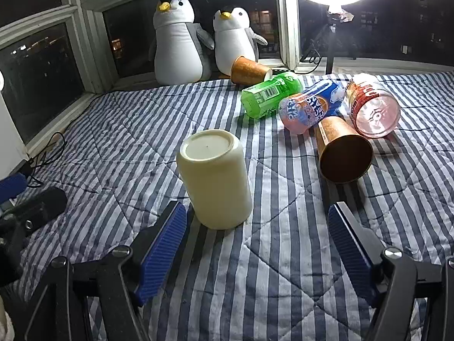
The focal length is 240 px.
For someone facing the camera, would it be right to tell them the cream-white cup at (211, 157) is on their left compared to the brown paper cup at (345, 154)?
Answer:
no
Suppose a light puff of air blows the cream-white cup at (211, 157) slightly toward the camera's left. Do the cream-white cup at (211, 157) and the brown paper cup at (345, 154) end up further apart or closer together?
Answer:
further apart
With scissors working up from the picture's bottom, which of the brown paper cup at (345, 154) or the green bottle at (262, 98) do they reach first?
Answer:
the brown paper cup
